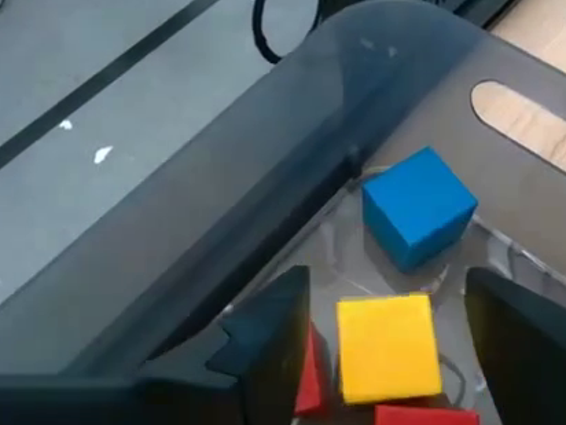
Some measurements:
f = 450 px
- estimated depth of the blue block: 15.6cm.
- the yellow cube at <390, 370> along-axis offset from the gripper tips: 1.2cm.
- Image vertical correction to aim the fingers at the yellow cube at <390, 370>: Down.
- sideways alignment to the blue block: Right 1.5cm.
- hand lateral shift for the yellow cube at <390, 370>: Right 0.3cm.
